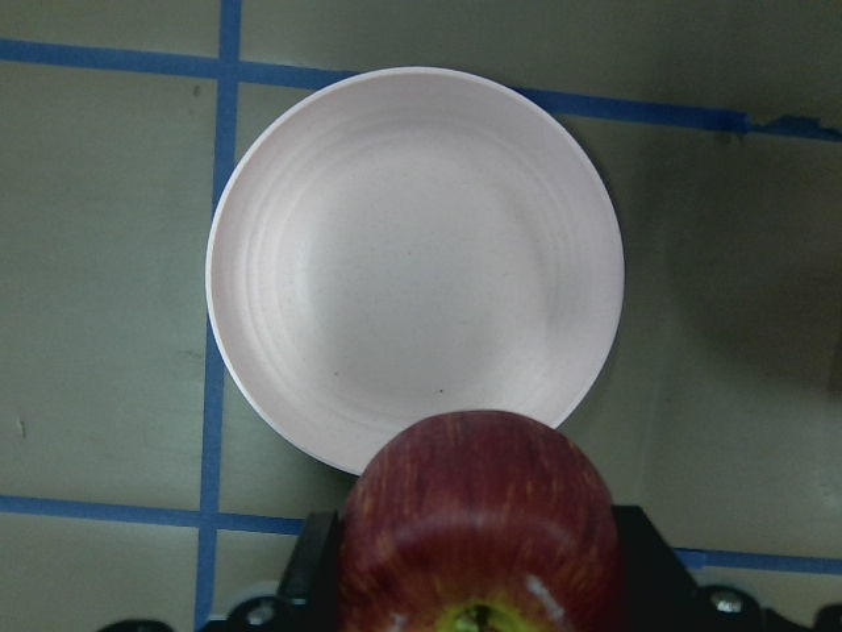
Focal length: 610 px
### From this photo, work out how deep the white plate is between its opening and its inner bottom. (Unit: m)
0.024

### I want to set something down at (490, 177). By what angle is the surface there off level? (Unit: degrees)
12

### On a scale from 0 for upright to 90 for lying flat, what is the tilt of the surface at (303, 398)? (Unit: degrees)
59

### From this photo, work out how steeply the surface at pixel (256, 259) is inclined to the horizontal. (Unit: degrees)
24

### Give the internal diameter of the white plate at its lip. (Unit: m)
0.186

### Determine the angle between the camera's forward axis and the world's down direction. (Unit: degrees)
10

